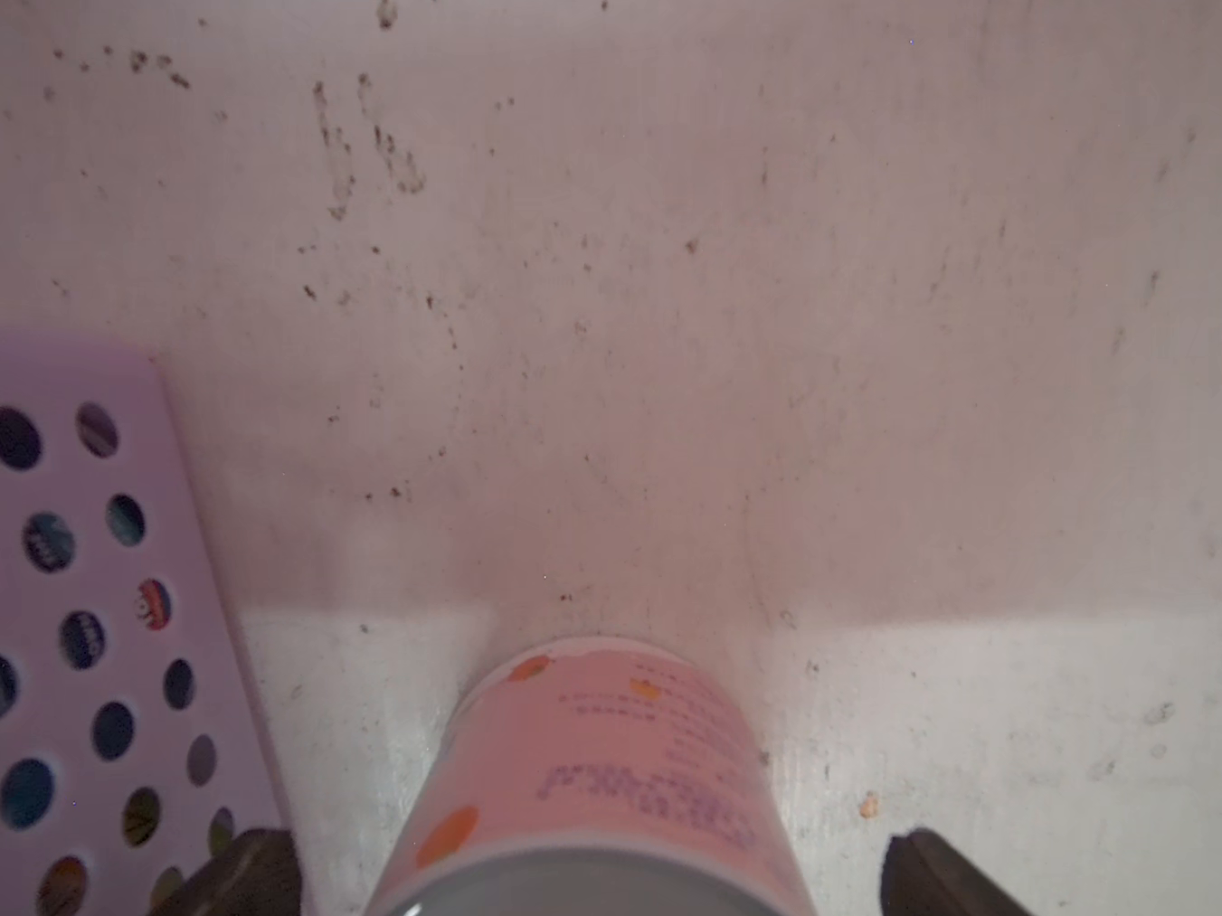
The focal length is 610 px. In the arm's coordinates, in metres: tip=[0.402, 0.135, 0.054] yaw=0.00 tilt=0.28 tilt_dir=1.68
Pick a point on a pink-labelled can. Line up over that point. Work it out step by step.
Pink-labelled can: pixel (608, 779)
Going straight down, the gripper lands at: (604, 867)
Gap right in the picture ≈ 0.001 m
Gap up in the picture ≈ 0.020 m
Picture right, in the arm's axes = (cos(yaw), sin(yaw)) = (cos(0.00), sin(0.00)) = (1.000, 0.000)
Picture up, in the arm's axes = (-sin(yaw), cos(yaw)) = (0.000, 1.000)
Move = gap right × picture right + gap up × picture up = 0.001 × (1.000, 0.000) + 0.020 × (0.000, 1.000) = (0.001, 0.020) m
Goal = tip + move = (0.402, 0.135) + (0.001, 0.020) = (0.403, 0.155) m
Distance to move = √(0.001² + 0.020²) = 0.02002 m
Lined up already (within 0.02 m)? 0.02002 ≥ 0.02, so no
